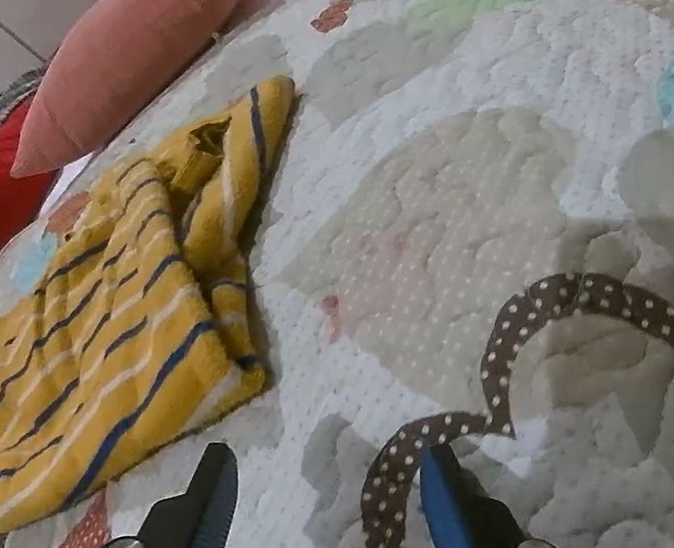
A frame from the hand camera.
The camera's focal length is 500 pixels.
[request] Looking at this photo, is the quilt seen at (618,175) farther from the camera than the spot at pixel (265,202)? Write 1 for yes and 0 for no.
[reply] 0
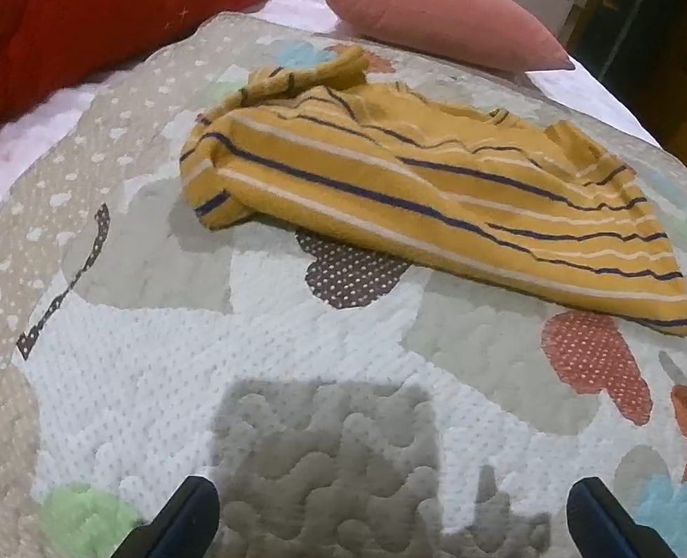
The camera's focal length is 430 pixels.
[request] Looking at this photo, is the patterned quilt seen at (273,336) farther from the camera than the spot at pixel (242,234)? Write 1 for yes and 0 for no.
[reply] 0
